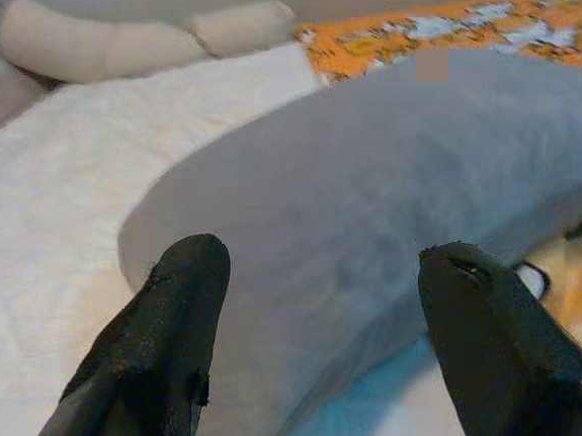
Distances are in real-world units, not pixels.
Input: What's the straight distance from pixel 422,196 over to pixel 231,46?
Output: 947 millimetres
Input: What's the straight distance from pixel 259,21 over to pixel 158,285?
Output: 1088 millimetres
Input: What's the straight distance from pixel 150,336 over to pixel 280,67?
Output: 890 millimetres
